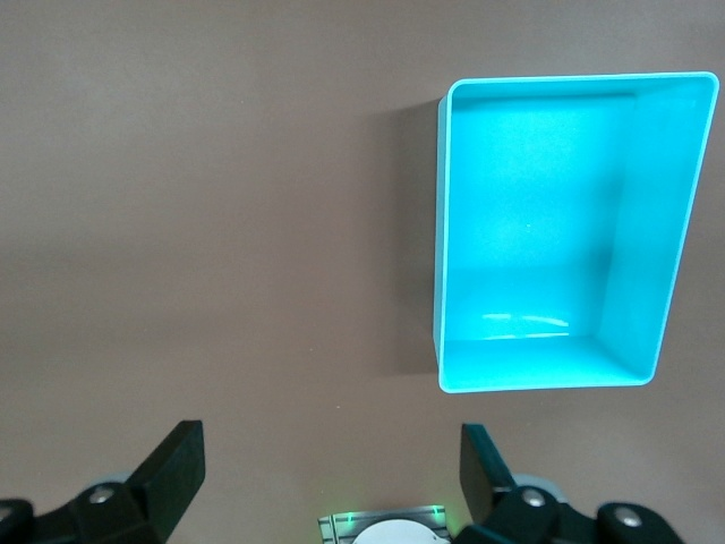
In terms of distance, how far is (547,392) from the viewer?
1.987ft

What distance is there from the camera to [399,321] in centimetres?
56.5

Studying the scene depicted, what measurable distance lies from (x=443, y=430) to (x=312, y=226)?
0.34 m

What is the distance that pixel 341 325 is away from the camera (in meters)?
0.56

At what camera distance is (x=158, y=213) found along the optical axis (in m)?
0.51

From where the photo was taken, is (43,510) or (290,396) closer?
(290,396)

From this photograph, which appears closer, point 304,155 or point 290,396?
point 304,155

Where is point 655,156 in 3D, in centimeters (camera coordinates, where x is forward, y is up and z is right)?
(45.9, 12.4, 30.7)

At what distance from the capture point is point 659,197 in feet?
1.49

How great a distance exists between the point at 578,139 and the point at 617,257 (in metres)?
0.15

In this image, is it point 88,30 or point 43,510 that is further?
point 43,510

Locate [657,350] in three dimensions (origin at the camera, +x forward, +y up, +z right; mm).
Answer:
(470, -83, 316)

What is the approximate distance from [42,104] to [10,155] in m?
0.07

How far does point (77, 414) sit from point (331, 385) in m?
0.35

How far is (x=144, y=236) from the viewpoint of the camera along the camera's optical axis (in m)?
0.52

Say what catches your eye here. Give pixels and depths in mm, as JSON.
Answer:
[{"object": "bin", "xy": [445, 227], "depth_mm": 438}]

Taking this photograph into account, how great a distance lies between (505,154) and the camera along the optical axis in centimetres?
49.8

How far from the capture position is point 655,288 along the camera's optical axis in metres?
0.47
